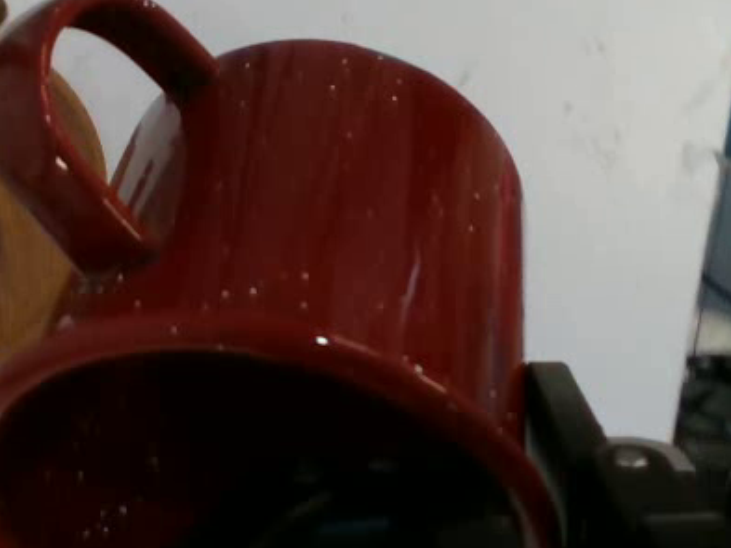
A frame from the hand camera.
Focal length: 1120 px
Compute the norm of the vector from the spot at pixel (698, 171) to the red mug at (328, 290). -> 35.7 centimetres
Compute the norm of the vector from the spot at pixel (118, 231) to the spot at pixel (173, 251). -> 0.8 centimetres
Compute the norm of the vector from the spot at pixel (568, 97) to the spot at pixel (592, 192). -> 4.4 centimetres
